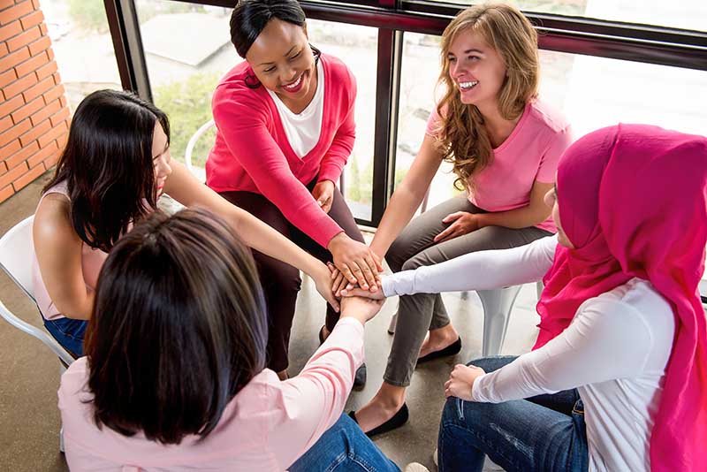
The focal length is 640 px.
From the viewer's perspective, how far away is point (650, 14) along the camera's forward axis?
2004mm

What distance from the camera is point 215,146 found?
2.12 m

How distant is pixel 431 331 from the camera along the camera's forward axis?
7.42ft

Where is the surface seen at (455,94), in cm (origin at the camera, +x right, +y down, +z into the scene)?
(31, -43, 192)

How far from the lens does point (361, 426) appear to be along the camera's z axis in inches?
77.6

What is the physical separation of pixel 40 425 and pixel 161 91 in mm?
1546

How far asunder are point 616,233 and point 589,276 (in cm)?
15

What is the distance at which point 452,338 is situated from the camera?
2273 millimetres

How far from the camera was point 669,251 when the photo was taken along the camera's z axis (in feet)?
3.83

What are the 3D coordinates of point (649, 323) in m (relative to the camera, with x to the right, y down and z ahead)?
(0.55, 0.16, 1.17)

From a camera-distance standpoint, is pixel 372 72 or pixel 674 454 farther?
pixel 372 72

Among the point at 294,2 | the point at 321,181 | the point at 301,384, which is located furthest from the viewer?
the point at 321,181

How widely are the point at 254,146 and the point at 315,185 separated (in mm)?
337

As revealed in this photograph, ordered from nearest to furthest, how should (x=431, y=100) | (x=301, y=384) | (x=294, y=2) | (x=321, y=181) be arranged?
(x=301, y=384) → (x=294, y=2) → (x=321, y=181) → (x=431, y=100)

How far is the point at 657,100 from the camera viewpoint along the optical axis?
7.23 ft

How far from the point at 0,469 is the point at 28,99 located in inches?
71.3

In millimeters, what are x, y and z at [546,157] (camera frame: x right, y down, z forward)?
(559, -226, 1847)

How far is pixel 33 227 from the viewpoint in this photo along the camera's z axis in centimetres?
152

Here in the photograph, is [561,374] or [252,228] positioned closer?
[561,374]

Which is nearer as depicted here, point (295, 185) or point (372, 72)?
point (295, 185)

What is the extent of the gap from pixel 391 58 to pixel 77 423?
67.0 inches

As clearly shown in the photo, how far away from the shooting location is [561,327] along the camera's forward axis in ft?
4.80

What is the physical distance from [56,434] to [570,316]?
1.60 metres
